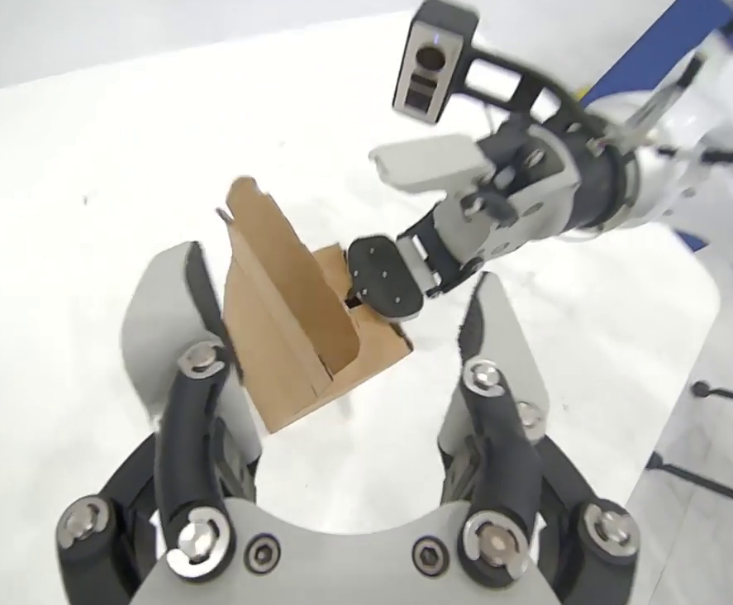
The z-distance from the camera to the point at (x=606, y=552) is 7.4 centimeters.
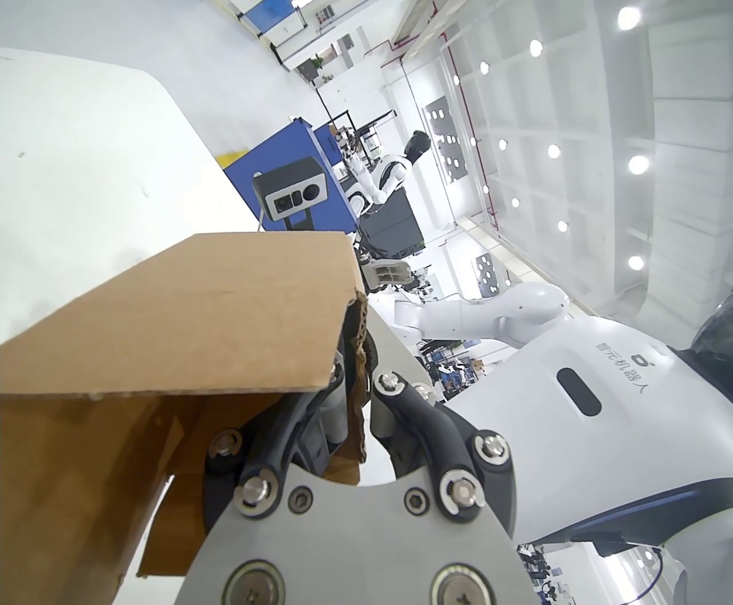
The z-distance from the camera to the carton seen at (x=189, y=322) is 7.6 centimeters.
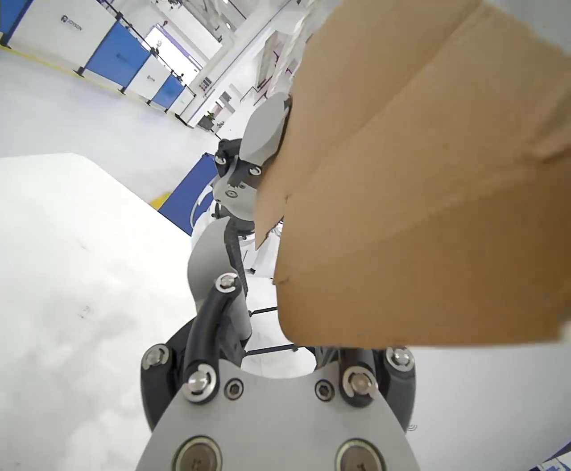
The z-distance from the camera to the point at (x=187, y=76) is 517.1 centimeters.
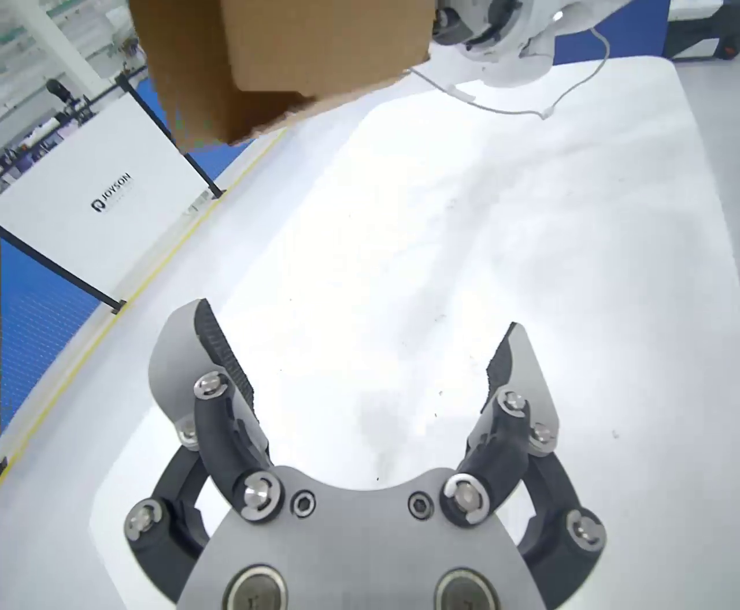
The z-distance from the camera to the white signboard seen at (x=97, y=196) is 193.9 centimeters.
